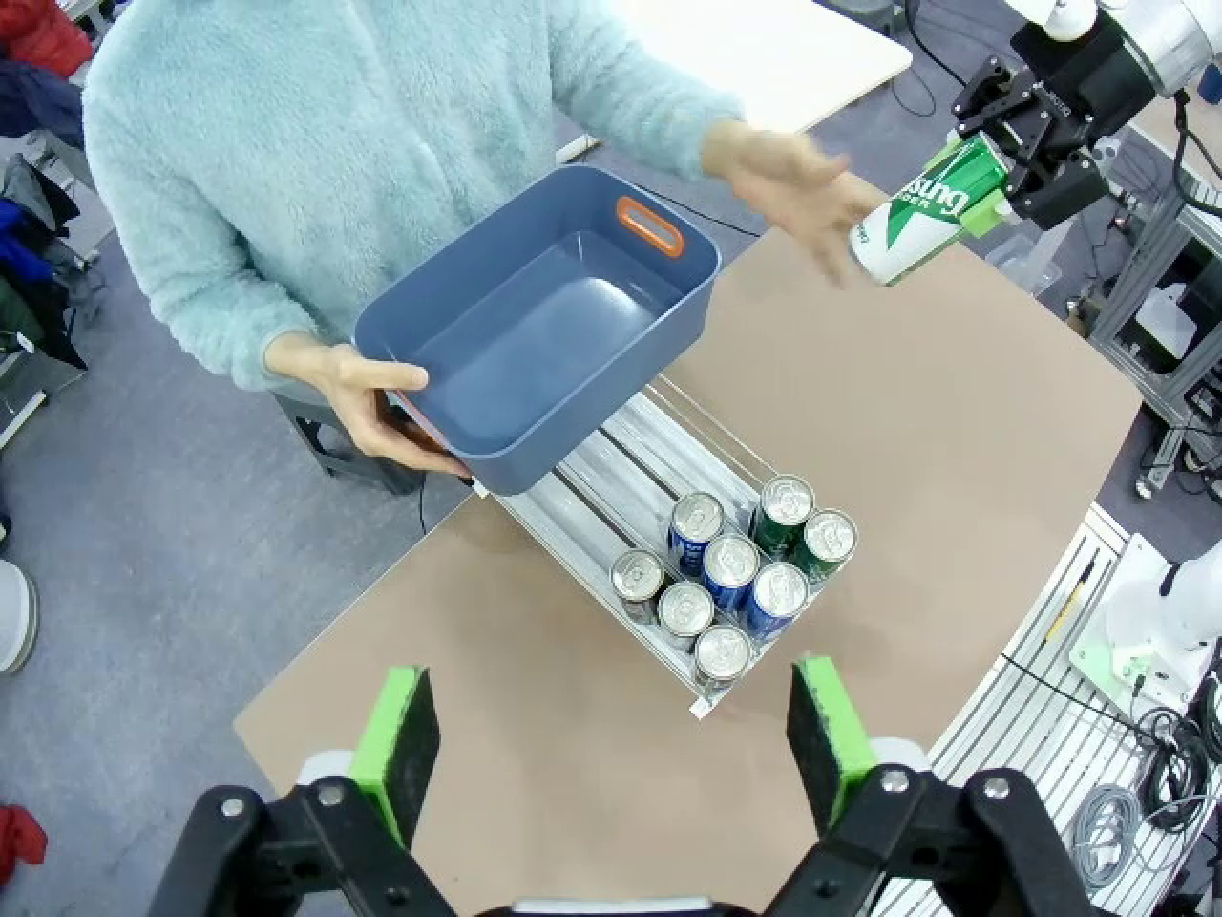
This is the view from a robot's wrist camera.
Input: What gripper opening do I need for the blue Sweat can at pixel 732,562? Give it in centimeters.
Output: 4.7
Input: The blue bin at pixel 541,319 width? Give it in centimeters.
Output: 28.8
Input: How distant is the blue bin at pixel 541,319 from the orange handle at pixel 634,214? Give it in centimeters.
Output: 13.5
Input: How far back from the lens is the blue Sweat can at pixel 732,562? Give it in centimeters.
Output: 61.8
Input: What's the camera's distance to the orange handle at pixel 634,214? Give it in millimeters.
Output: 618
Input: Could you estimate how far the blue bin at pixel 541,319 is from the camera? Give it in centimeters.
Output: 65.2
